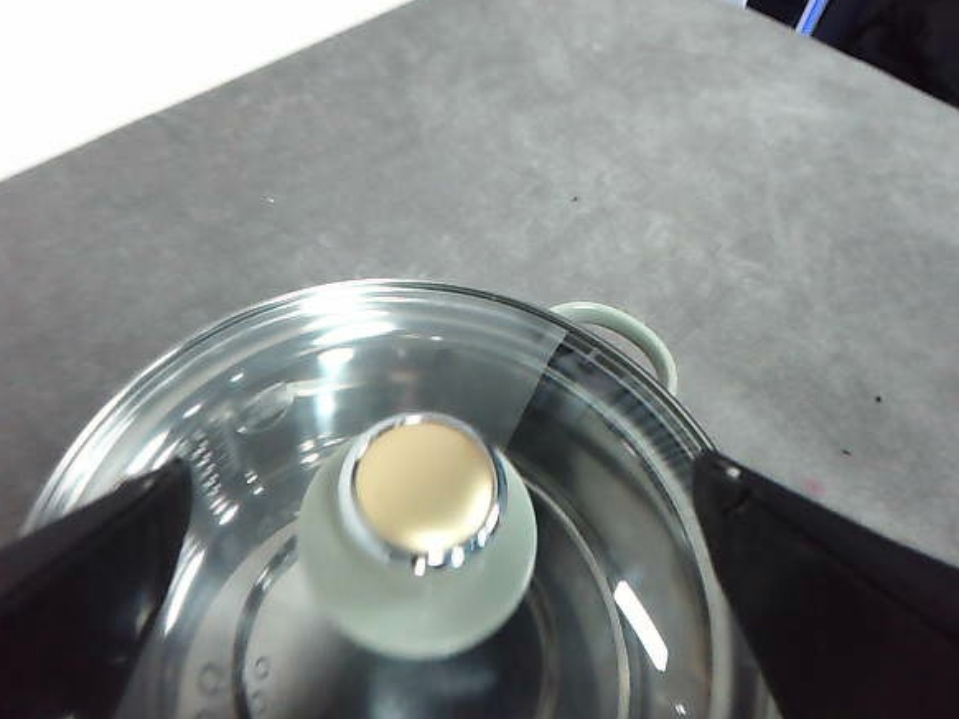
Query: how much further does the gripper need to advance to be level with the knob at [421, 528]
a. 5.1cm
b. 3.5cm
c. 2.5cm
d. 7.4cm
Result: a.
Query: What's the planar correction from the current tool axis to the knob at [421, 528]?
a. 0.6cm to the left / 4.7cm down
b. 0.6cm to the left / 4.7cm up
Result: a.
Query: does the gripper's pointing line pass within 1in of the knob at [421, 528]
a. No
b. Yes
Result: a.
